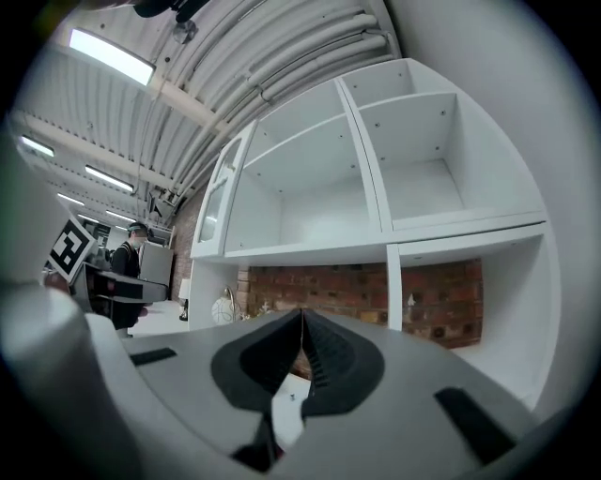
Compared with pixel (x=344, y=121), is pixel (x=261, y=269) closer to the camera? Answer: no
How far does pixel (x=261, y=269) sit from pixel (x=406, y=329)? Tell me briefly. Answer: About 66.7 cm apart.
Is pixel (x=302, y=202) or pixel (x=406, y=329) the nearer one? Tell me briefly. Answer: Pixel (x=406, y=329) is closer.
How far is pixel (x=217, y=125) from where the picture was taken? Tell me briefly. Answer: Around 106.0 cm.
